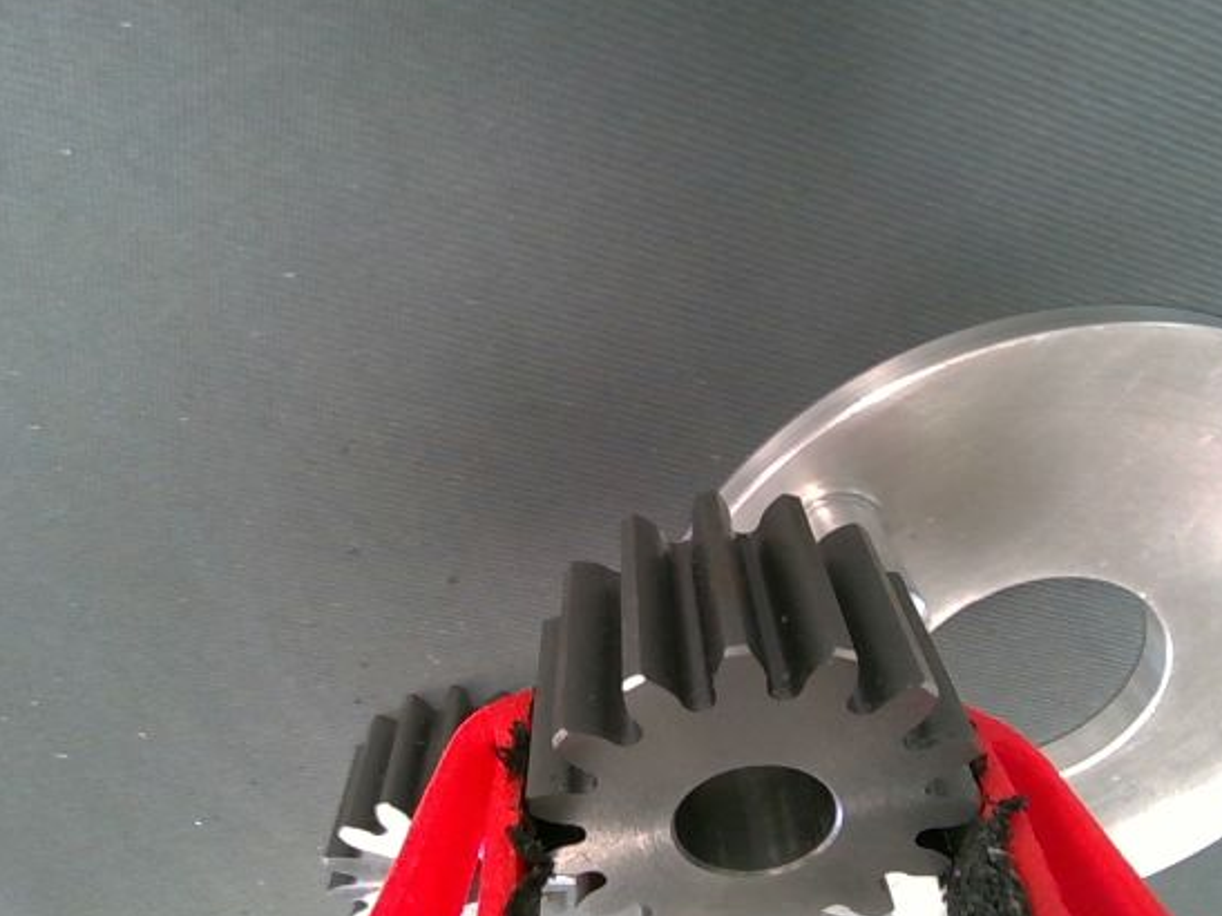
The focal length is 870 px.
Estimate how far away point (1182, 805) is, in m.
0.167
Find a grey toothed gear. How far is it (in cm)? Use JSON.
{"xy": [756, 738], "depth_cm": 7.2}
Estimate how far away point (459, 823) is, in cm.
7.3
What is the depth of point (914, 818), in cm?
7.8
